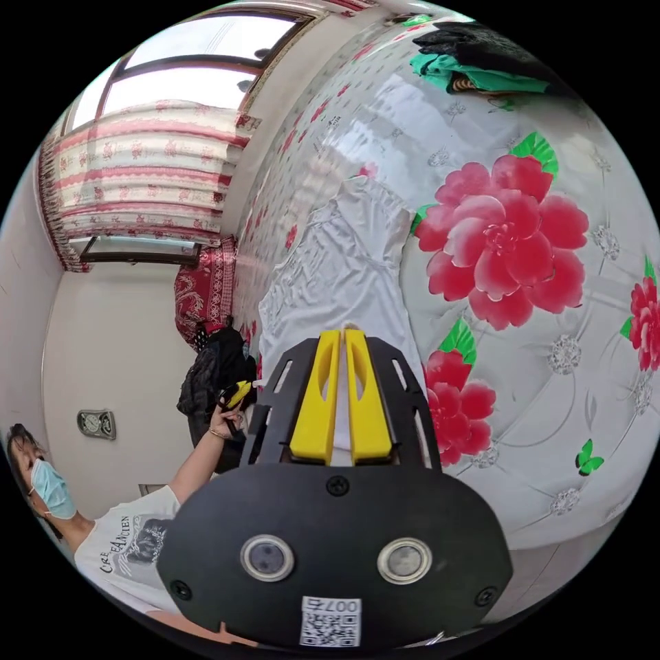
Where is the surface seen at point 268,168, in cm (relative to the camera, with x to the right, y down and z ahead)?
(-45.3, -129.4, 109.6)

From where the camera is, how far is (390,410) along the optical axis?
0.070 metres

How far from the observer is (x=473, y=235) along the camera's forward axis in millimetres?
158

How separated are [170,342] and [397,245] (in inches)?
94.20

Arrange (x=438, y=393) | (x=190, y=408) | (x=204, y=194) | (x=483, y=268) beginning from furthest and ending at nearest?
(x=204, y=194)
(x=190, y=408)
(x=438, y=393)
(x=483, y=268)

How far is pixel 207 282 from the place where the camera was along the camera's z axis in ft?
5.462

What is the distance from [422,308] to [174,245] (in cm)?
242.6

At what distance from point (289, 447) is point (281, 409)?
16mm

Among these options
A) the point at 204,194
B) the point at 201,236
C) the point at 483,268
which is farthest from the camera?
the point at 201,236

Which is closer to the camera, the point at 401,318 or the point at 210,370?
the point at 401,318

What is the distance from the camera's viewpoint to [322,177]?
1.415ft

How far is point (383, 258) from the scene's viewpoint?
26.6 cm

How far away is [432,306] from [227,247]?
2195 mm

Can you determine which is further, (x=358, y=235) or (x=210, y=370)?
(x=210, y=370)

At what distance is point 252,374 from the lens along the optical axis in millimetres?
811

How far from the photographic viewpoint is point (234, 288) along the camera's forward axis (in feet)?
5.526

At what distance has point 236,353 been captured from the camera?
0.944m

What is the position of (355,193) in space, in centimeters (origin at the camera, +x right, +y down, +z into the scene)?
(5.5, -28.6, 31.9)

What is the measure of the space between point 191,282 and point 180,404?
129.8 cm

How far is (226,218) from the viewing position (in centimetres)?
158.5

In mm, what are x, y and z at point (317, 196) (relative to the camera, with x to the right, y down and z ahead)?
(-29, -387, 449)

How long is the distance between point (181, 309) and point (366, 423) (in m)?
2.016

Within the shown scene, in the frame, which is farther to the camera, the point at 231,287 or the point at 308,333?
the point at 231,287
